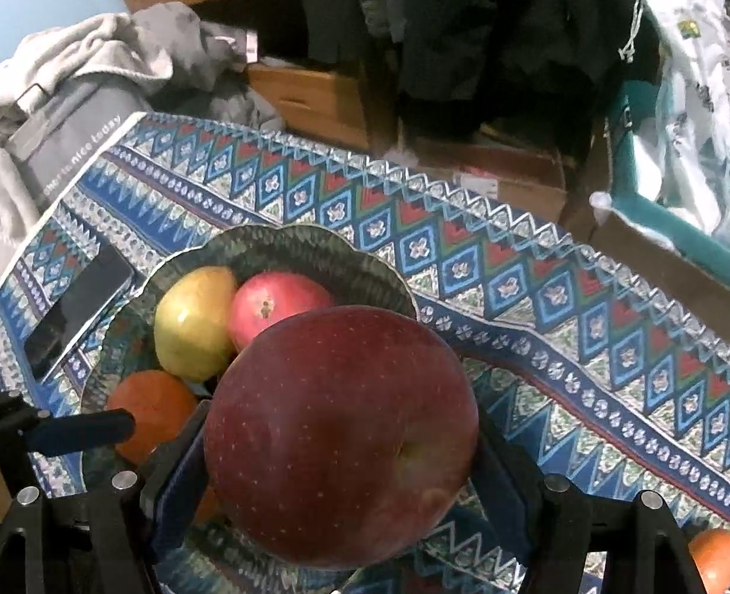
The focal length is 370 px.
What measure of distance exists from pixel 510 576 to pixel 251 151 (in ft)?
1.31

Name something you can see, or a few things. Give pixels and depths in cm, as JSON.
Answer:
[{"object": "red apple", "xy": [338, 404], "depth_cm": 7.5}]

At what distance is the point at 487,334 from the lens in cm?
21.7

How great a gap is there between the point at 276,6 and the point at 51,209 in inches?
27.20

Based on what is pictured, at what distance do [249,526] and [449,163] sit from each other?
675 mm

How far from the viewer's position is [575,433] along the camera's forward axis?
18.0 centimetres

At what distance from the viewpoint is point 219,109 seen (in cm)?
70.1

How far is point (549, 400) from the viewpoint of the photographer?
0.611 feet

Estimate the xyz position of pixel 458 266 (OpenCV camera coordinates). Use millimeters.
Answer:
(66, -22, 252)

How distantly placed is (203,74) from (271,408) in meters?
0.78

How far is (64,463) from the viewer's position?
203 mm

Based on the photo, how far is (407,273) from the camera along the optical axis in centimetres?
25.8

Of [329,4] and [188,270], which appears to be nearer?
[188,270]

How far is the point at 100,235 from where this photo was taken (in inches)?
13.14

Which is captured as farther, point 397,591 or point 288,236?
point 288,236

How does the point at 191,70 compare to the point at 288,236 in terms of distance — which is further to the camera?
the point at 191,70

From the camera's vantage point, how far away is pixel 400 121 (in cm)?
76.0

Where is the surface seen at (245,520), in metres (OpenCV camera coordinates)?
(-0.029, 0.055, 0.074)
